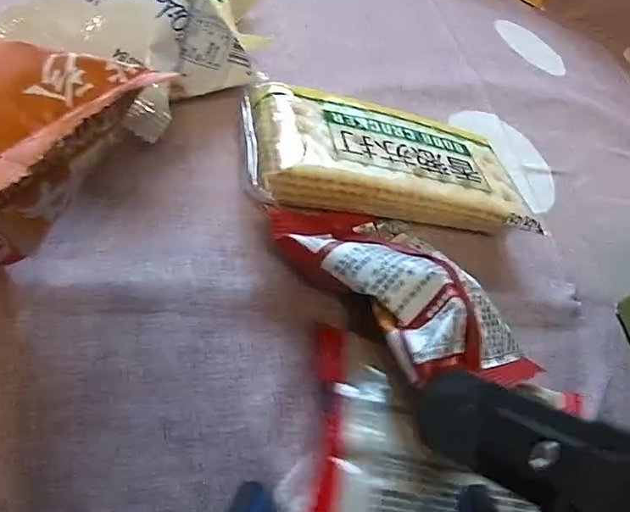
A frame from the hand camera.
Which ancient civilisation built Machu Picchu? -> Machu Picchu was built by the Inca, in the 15th century.
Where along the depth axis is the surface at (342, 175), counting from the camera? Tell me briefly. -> Roughly 6.5 inches.
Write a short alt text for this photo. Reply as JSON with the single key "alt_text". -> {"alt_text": "Wrapped snacks scattered on a pinkish-purple cloth with white spots, with a black gripper at the lower edge"}
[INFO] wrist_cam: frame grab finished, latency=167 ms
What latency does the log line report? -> The log line reports a latency of 167 ms.
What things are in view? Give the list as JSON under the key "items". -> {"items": ["pack of crackers", "red and white packets", "orange packet", "pale packet", "spotted cloth", "black gripper parts"]}
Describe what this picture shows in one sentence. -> Several packaged snacks, including a clear-wrapped pack of crackers and red-and-white packets, lie on a spotted mauve cloth near a black gripper.
